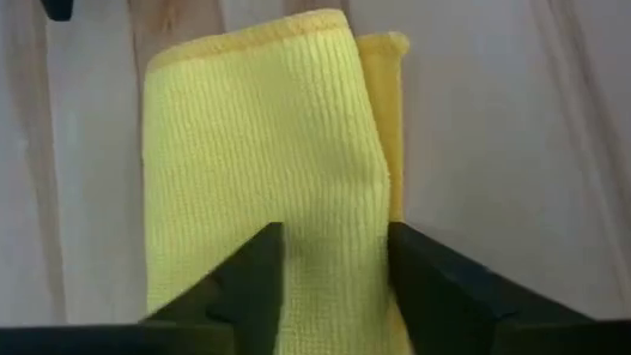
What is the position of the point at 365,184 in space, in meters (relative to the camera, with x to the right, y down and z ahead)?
(0.013, 0.002, 0.104)

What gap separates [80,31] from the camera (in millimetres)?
154

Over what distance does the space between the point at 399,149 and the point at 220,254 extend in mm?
60

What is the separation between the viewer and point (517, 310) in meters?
0.063

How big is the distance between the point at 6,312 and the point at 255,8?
0.524 feet

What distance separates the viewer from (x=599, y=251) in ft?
0.314

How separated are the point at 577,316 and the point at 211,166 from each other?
0.308 feet

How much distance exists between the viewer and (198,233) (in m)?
0.116

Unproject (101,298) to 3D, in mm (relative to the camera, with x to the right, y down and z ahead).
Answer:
(-80, 45, 143)

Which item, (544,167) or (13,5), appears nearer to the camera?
(544,167)

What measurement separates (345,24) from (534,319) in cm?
8.4

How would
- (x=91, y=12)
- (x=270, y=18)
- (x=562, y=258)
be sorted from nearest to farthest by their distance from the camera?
1. (x=562, y=258)
2. (x=270, y=18)
3. (x=91, y=12)

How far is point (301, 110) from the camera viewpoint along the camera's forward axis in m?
0.107

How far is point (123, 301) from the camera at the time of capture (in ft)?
0.459

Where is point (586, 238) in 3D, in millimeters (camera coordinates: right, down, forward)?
(67, 15, 97)

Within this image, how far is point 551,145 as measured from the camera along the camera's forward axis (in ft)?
0.328

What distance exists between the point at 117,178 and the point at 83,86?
0.042m

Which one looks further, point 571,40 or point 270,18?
point 270,18

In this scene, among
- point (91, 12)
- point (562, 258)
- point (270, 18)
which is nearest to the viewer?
point (562, 258)

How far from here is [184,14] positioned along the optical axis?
0.454ft

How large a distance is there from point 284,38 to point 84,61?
0.096 metres

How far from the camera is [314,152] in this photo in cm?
10.7

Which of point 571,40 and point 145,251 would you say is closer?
point 571,40
